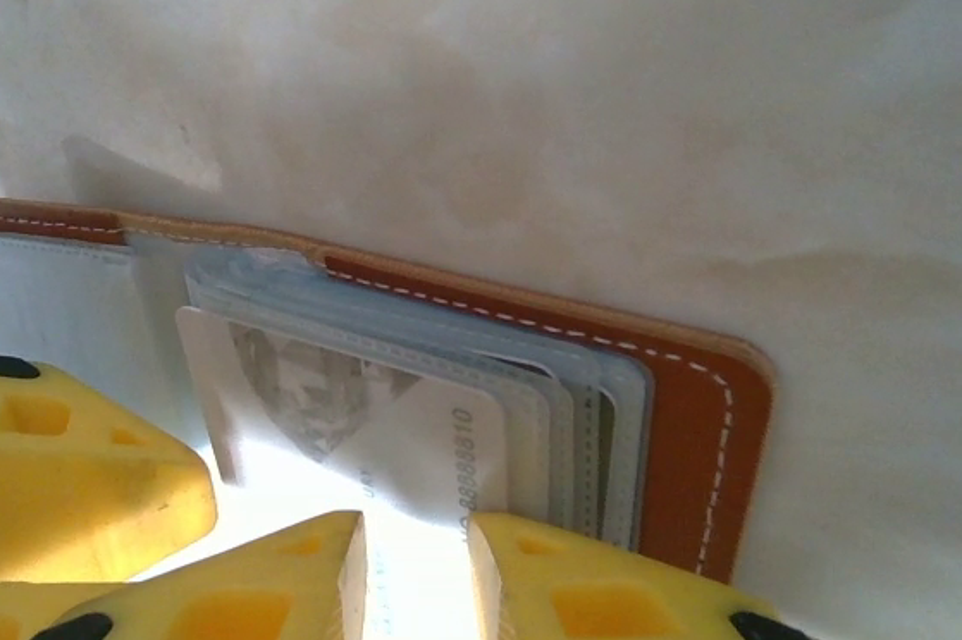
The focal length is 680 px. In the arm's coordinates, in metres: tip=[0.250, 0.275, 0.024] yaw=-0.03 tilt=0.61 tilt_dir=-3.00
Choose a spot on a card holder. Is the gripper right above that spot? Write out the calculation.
Card holder: at (711, 398)
Going straight down, the gripper lands at: (430, 532)
Gap right in the picture ≈ 0.029 m
Gap up in the picture ≈ 0.032 m
Picture right, in the arm's axes = (cos(yaw), sin(yaw)) = (cos(-0.03), sin(-0.03)) = (1.000, -0.030)
Picture up, in the arm's axes = (-sin(yaw), cos(yaw)) = (0.030, 1.000)
Move = gap right × picture right + gap up × picture up = 0.029 × (1.000, -0.030) + 0.032 × (0.030, 1.000) = (0.030, 0.031) m
Goal = tip + move = (0.250, 0.275) + (0.030, 0.031) = (0.280, 0.306) m
Distance to move = √(0.030² + 0.031²) = 0.043 m
Lined up (within 0.02 m)? 0.043 ≥ 0.02, so no
